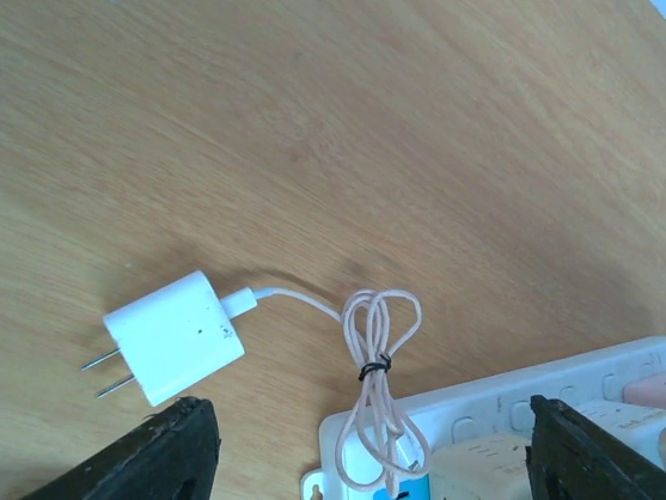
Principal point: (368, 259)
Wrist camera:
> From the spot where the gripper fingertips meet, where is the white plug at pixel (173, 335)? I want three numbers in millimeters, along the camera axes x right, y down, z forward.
(-79, -3, 93)
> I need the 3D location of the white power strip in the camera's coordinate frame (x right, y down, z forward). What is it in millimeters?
(67, 81, 258)
